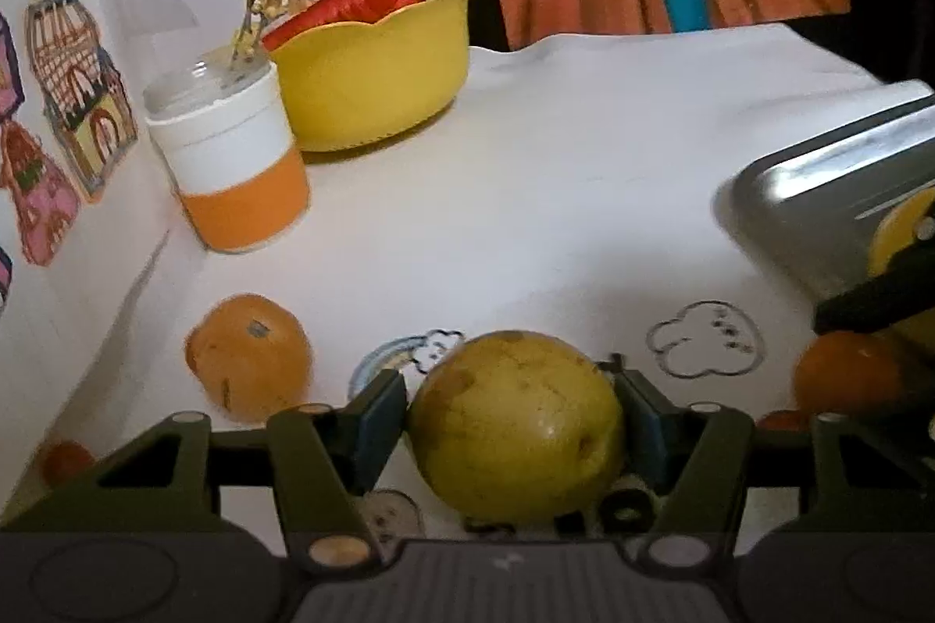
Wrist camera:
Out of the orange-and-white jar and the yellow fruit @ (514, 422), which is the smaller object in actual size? The yellow fruit.
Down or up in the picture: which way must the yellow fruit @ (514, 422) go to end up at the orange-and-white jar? Up.
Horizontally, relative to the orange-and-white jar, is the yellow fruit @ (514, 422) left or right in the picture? Right.
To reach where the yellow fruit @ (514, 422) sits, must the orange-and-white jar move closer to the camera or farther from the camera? Closer.
